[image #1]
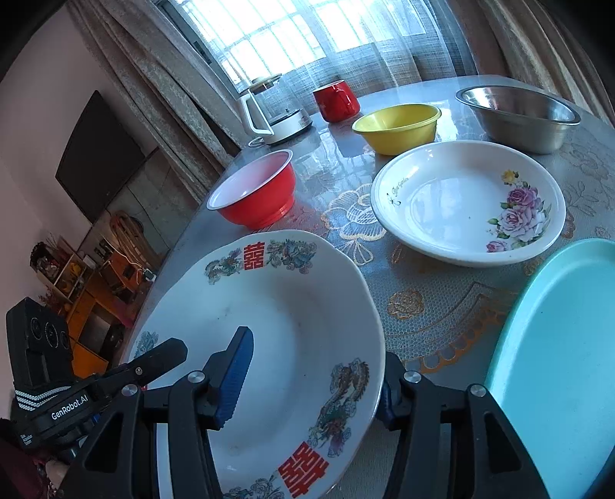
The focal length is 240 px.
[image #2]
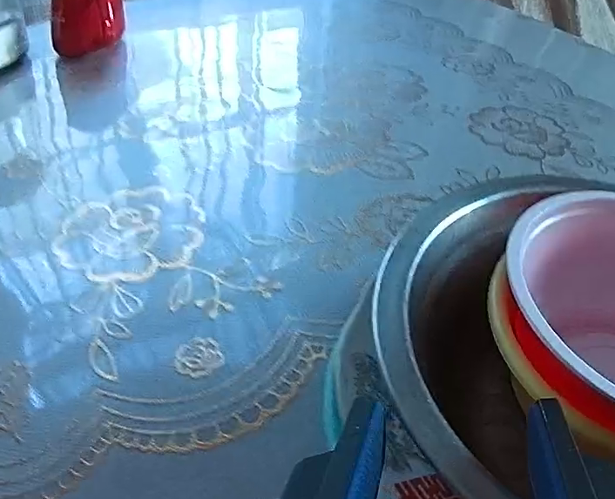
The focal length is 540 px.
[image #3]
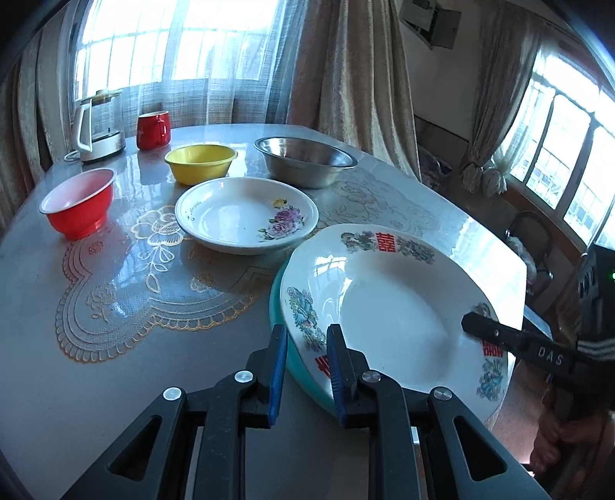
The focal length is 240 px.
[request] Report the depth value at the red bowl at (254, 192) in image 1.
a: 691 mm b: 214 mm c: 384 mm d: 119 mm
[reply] b
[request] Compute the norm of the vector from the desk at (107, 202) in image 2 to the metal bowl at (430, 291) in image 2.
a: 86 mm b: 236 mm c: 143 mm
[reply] b
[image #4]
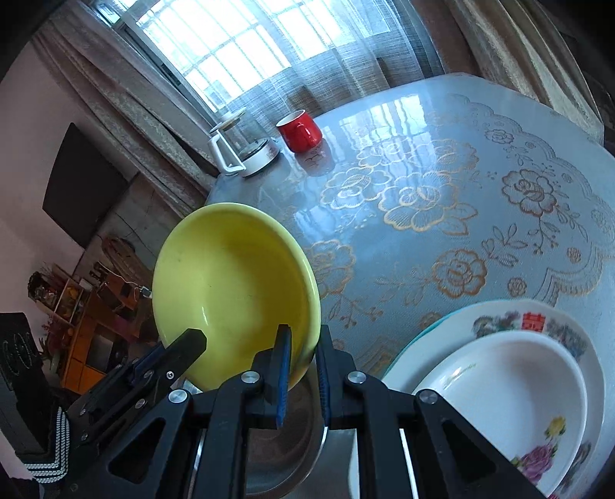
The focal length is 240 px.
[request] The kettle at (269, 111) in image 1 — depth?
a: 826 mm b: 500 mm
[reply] b
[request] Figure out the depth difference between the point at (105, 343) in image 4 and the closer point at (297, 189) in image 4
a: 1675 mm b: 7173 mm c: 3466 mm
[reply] a
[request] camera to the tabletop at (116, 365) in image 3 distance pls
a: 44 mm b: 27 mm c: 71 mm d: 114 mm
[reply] d
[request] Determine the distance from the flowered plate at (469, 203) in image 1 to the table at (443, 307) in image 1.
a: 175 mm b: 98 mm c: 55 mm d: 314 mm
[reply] b
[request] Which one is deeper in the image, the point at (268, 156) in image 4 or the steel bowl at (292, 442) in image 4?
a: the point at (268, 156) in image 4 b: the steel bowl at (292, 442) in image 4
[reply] a
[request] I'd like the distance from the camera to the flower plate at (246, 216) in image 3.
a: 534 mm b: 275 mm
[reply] b
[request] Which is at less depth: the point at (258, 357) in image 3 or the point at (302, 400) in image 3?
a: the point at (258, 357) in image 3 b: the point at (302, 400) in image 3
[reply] a
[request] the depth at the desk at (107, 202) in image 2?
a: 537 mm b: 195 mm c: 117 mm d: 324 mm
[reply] d
